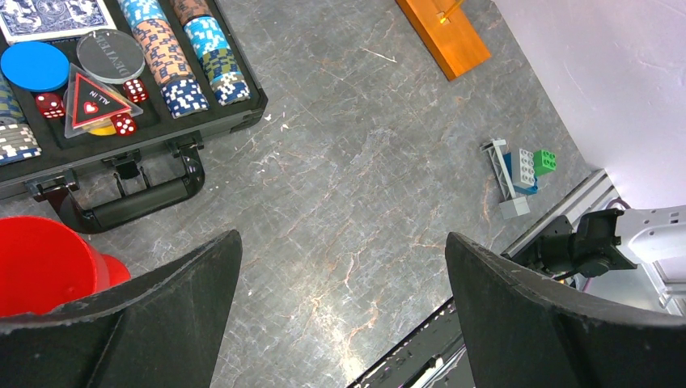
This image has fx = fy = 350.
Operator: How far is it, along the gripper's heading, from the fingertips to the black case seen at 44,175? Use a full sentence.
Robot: Along the gripper's pointing direction, the black case seen at 44,175 lies ahead of the fingertips by 13.1 centimeters.
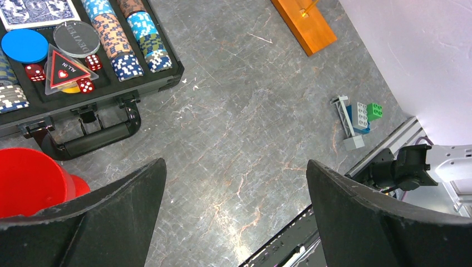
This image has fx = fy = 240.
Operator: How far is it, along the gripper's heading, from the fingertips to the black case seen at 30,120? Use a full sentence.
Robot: Along the gripper's pointing direction, the black case seen at 30,120 lies ahead of the fingertips by 13.3 centimeters.
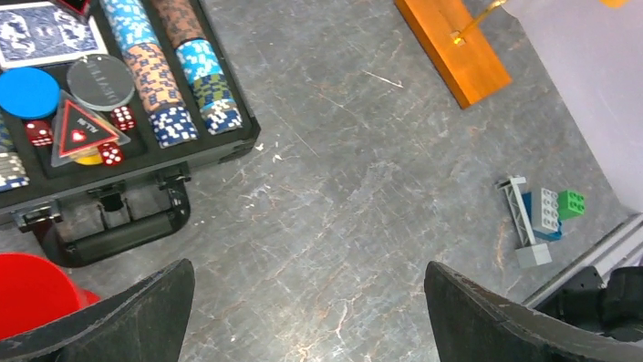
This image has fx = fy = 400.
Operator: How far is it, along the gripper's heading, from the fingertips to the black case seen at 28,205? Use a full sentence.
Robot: Along the gripper's pointing direction, the black case seen at 28,205 lies ahead of the fingertips by 14.5 centimeters.
